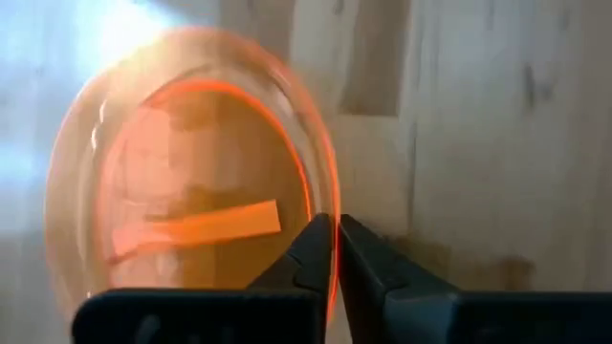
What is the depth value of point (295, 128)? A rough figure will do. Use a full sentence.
From the viewpoint of this photo, point (295, 128) is 13 cm away.

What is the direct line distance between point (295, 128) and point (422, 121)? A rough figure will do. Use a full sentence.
A straight line from point (295, 128) to point (422, 121) would be 5 cm long.

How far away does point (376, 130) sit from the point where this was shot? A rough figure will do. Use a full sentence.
The distance between the lens and point (376, 130) is 12 cm.

